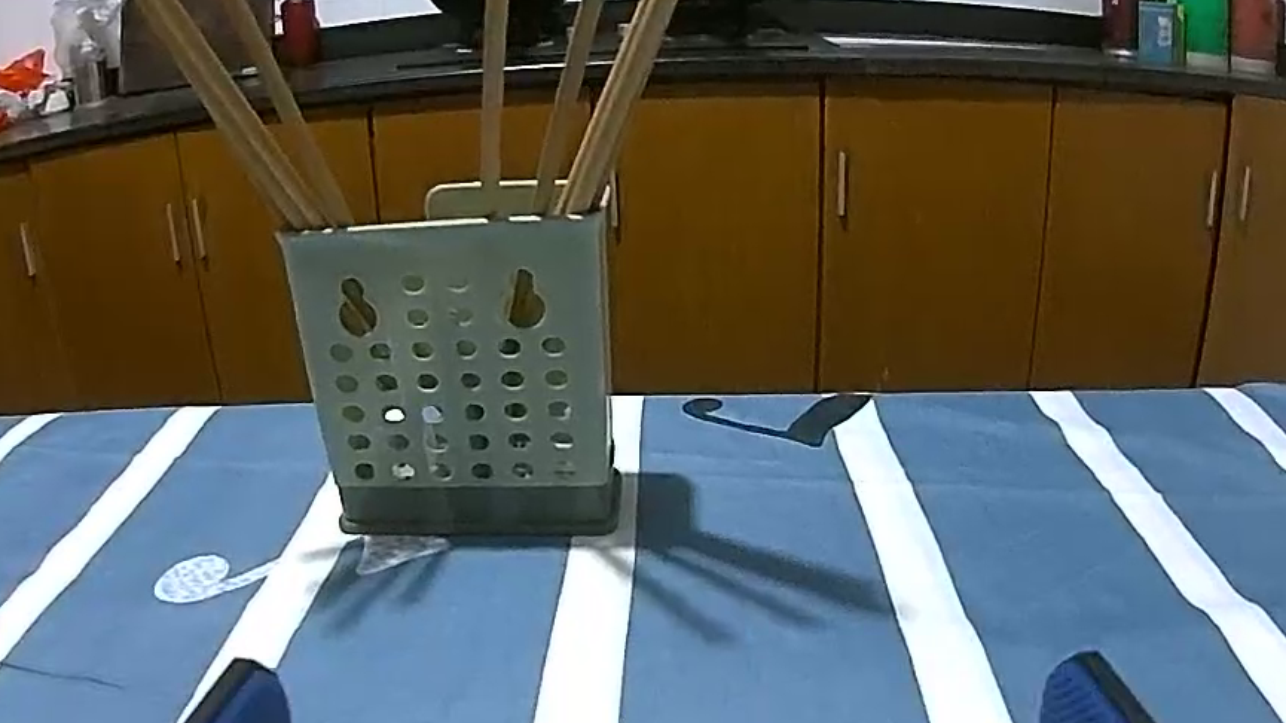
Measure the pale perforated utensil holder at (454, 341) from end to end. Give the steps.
Actual size ~ 15.6 cm
Opposite edges: (439, 187), (458, 535)
Size in pixels = sqrt((458 - 439)**2 + (535 - 187)**2) = 349 px
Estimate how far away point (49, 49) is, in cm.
183.3
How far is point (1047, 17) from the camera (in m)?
1.856
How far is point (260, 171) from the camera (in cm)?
31.8
